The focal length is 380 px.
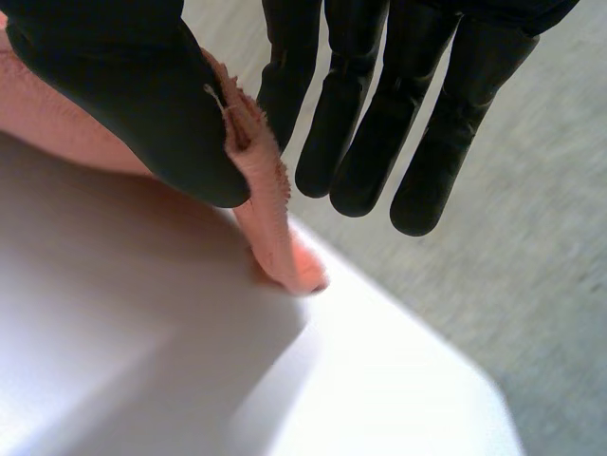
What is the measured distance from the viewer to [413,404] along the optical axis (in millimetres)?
379

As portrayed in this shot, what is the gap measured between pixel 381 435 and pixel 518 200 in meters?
0.412

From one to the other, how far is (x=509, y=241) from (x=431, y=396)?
0.926 ft

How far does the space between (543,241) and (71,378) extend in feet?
1.975

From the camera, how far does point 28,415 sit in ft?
0.578

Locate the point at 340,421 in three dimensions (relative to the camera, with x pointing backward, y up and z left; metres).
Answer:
(-0.293, -0.155, -0.032)

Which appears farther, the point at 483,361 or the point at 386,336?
the point at 483,361

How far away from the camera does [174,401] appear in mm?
225

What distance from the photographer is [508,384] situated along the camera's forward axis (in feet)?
1.964

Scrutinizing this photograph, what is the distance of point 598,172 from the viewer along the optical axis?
0.516 m

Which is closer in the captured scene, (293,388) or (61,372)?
(61,372)

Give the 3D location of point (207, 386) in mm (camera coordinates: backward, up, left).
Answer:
(-247, -107, 62)

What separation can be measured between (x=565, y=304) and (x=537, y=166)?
0.212 m

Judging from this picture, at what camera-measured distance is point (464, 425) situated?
41.0 cm

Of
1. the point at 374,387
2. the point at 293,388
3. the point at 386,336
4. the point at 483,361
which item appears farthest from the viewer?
the point at 483,361

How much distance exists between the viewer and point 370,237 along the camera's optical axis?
62.8 cm

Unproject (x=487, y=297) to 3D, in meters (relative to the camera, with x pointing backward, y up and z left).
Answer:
(-0.588, -0.115, -0.297)

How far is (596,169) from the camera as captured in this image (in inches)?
20.34

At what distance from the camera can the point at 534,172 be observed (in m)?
0.540

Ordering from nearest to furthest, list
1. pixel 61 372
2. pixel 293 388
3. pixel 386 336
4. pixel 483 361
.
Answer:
pixel 61 372 → pixel 293 388 → pixel 386 336 → pixel 483 361

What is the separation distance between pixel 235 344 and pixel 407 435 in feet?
0.581

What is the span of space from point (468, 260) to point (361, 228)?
174 mm
